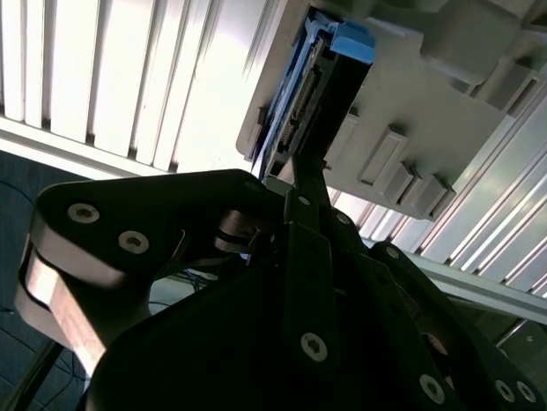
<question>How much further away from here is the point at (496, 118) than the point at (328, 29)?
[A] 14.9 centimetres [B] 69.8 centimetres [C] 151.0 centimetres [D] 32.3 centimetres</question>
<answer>[A]</answer>
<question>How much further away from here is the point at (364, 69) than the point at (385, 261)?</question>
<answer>2.0 centimetres</answer>
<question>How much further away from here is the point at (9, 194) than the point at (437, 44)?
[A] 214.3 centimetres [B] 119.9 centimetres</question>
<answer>[B]</answer>
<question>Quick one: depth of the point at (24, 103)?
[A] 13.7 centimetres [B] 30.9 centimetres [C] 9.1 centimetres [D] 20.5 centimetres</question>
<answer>[B]</answer>
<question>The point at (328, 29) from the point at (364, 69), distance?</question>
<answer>2.5 centimetres</answer>
